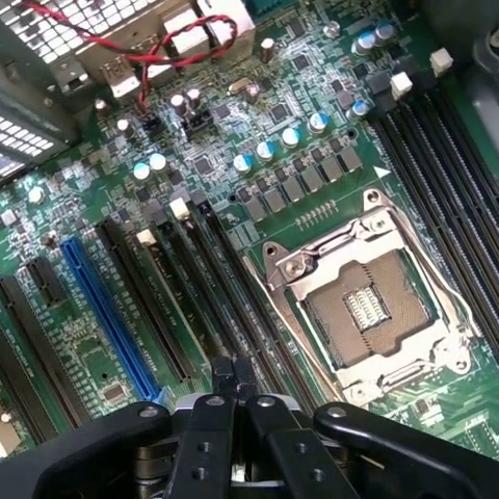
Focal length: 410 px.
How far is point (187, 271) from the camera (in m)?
0.204
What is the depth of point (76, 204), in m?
0.212
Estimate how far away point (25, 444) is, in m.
0.217
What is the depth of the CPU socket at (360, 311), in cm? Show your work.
Actual size ≈ 7.1 cm
Opposite edges: (312, 343), (433, 264)
Apparent size = √((433 − 312)² + (343 − 264)²) = 145 px
Distance = focal length × actual size ÷ apparent size = 410 × 7.1 ÷ 145 = 20.1 cm
